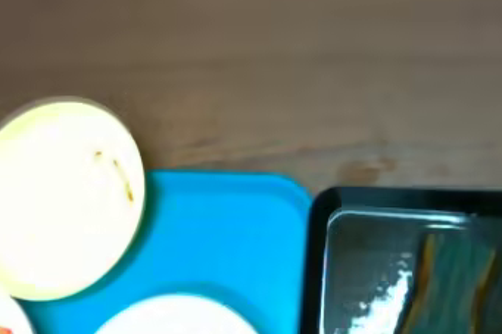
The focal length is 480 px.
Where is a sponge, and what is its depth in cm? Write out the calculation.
Pixel: (446, 297)
Edge pixels: (414, 286), (483, 305)
Apparent size = sqrt((483 - 414)**2 + (305 - 286)**2) = 72 px
Real size ~ 5.3 cm
Distance from the camera = focal length * real size / apparent size = 480 * 5.3 / 72 = 35.3 cm
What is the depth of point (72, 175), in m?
0.461
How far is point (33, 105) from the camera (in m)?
0.516
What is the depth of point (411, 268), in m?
0.391
